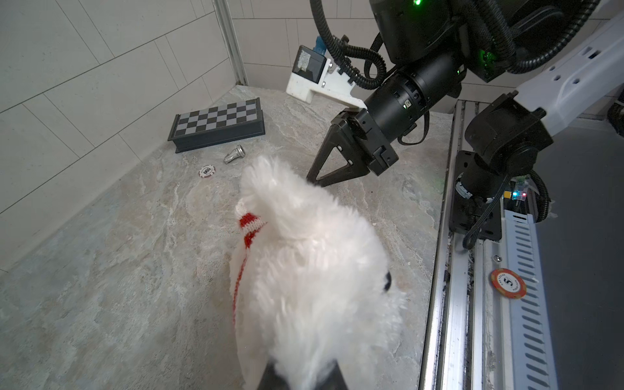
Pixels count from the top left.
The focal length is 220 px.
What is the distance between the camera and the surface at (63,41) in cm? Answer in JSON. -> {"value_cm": 43.1}
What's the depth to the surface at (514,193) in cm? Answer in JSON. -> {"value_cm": 39.6}
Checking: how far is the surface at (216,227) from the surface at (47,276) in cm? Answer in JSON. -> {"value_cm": 31.9}
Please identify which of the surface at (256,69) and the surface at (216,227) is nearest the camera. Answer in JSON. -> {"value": "surface at (216,227)"}
